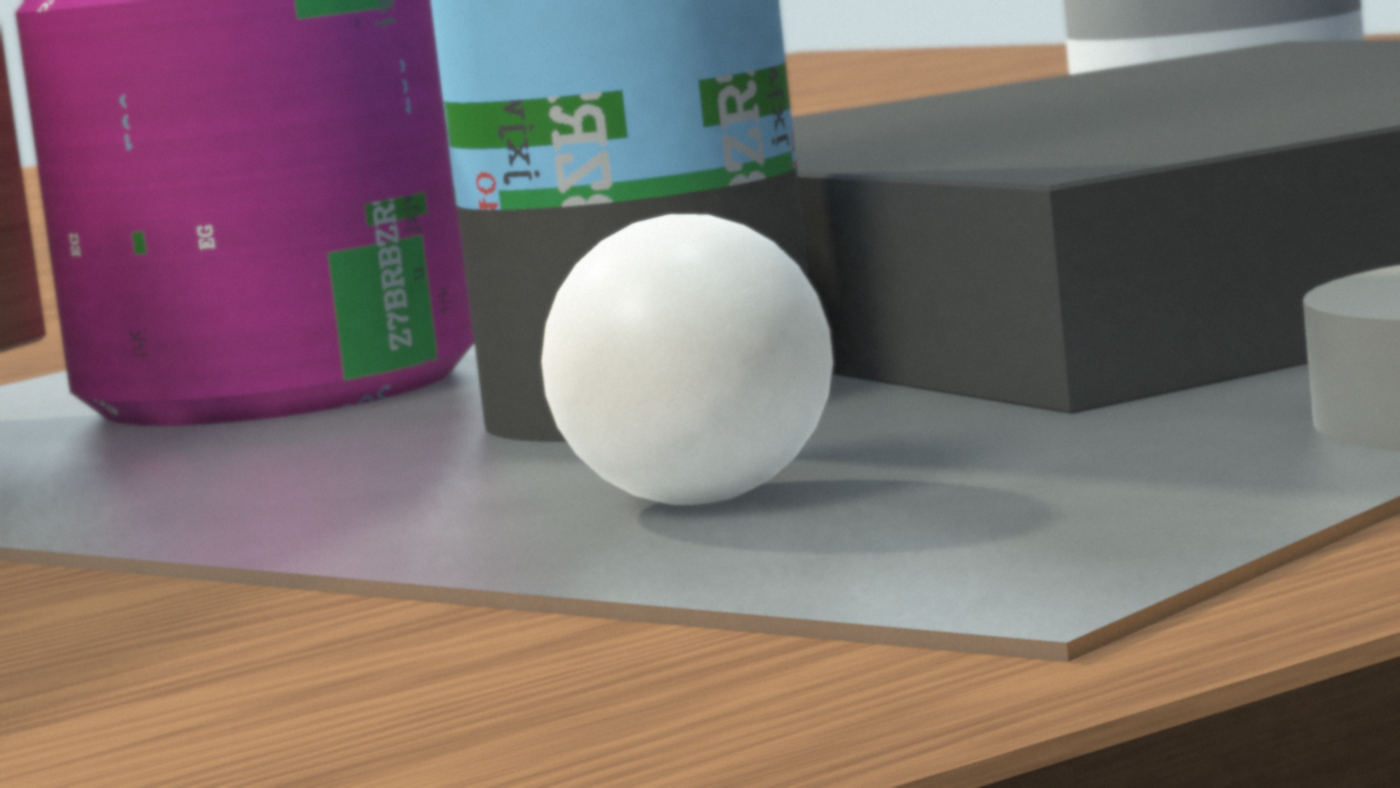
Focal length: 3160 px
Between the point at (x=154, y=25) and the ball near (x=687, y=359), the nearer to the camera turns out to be the ball near (x=687, y=359).
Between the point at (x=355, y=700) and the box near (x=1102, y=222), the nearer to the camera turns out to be the point at (x=355, y=700).
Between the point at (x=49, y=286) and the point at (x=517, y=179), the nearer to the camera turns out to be the point at (x=517, y=179).
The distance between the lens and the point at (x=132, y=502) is 52 cm.
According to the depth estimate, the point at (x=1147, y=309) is 51 cm from the camera.
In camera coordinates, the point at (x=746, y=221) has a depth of 53 cm.
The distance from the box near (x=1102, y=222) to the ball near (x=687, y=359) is 9 cm.
